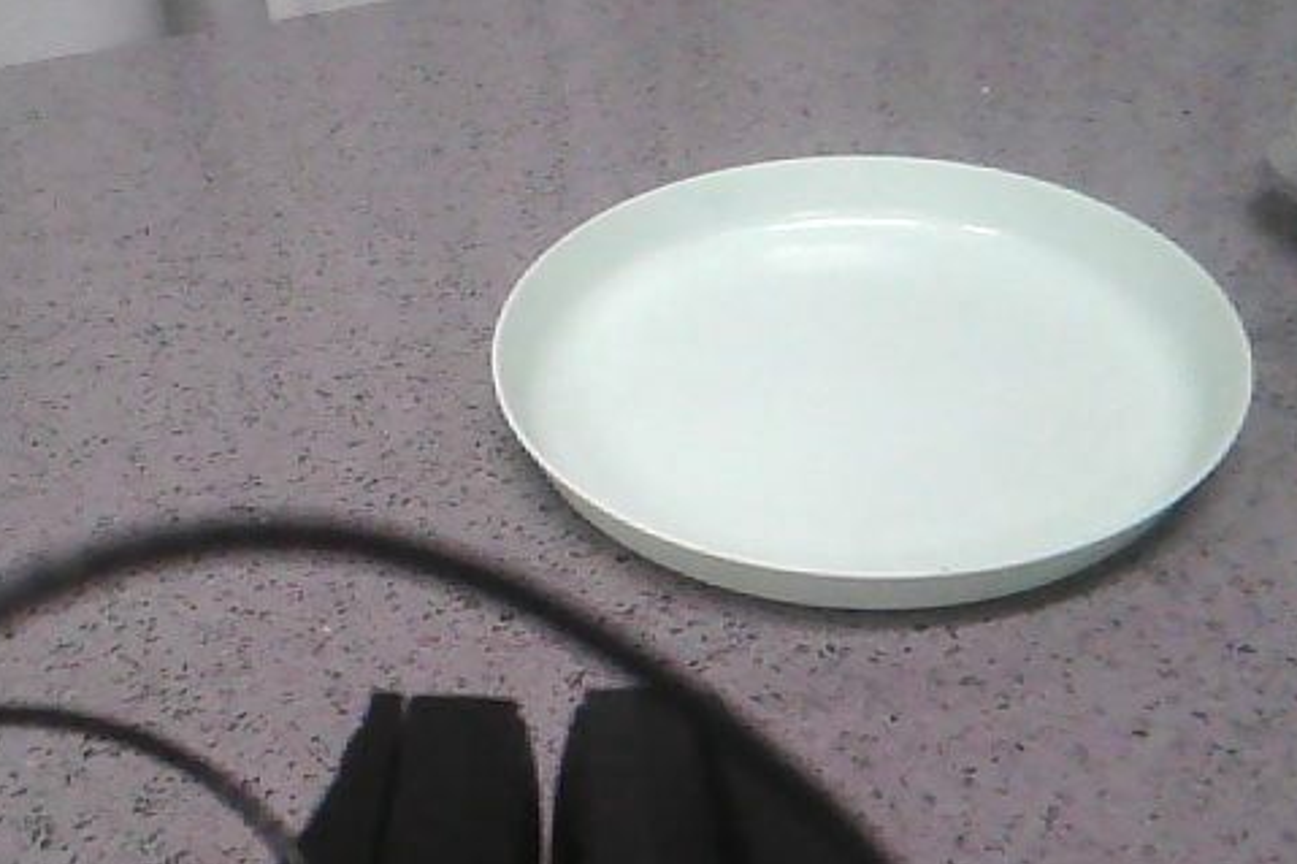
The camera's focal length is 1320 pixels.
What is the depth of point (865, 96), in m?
0.49
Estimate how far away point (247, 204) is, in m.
0.47
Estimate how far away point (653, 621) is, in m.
0.29
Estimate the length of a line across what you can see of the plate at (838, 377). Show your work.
Real span ~ 17.7 cm
Edges: (496, 383), (1249, 383)
Apparent span = 1249 - 496 = 753 px
